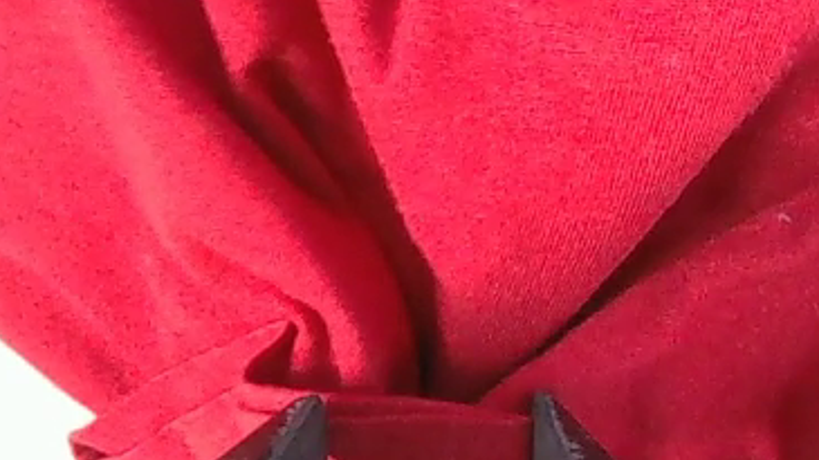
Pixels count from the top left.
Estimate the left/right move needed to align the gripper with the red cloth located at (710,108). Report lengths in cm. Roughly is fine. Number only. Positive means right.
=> 4
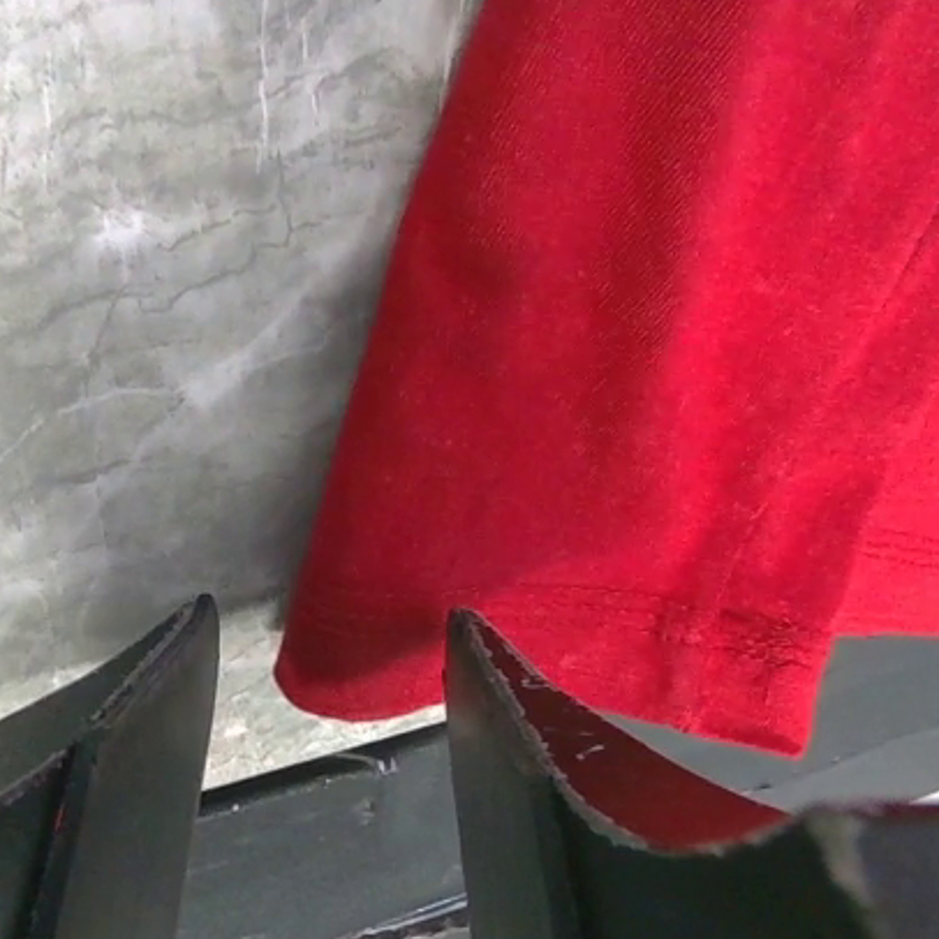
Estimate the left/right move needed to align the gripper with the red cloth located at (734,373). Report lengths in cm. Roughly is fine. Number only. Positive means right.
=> 6
